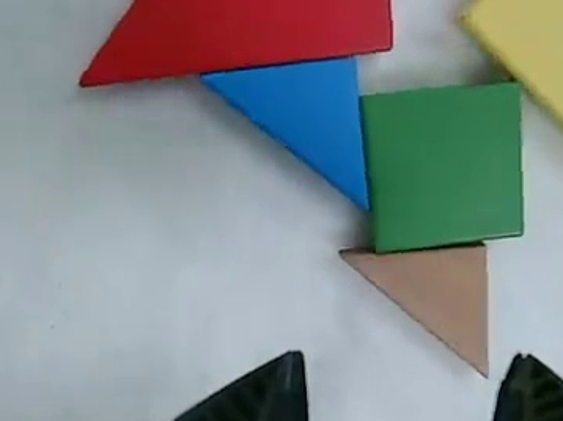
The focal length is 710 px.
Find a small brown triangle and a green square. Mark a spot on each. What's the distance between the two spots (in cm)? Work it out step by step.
Small brown triangle: at (439, 286), depth ≈ 16.3 cm
Green square: at (442, 146), depth ≈ 15.3 cm
Gap in the image plane ≈ 3.1 cm
Depth gap = 16.3 − 15.3 = 1.0 cm
Straight-line distance = √(gap in the image plane² + depth gap²) = √(3.1² + 1.0²) = 3.3 cm
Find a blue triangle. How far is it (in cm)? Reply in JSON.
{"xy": [305, 102], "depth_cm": 15.0}
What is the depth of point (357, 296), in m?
0.17
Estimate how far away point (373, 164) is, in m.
0.15
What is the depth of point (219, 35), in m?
0.15
